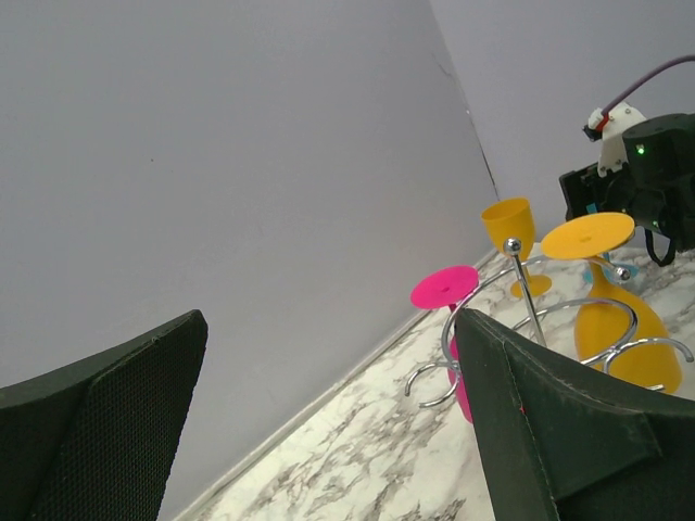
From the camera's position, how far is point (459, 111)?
3.004 feet

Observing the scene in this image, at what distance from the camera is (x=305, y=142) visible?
73.8 centimetres

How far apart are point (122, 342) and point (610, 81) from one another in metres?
0.867

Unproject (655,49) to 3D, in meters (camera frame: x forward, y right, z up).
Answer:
(0.618, 0.446, 0.318)

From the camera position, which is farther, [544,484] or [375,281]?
[375,281]

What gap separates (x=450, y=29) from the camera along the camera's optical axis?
852 millimetres

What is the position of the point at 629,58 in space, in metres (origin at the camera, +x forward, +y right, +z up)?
(0.648, 0.428, 0.321)

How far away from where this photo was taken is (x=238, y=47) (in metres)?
0.664

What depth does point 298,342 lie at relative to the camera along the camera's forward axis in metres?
0.766

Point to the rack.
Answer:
(521, 282)

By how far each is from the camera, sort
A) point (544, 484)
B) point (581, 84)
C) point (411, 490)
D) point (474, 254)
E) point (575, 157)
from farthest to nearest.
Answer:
point (474, 254)
point (575, 157)
point (581, 84)
point (411, 490)
point (544, 484)

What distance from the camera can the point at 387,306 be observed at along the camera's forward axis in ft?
2.826

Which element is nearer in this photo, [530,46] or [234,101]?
[234,101]

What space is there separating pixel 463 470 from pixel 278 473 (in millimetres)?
295

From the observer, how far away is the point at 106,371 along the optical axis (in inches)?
3.53

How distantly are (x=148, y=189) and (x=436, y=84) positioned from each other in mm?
598

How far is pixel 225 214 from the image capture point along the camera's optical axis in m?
0.679

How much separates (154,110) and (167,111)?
1.8 centimetres
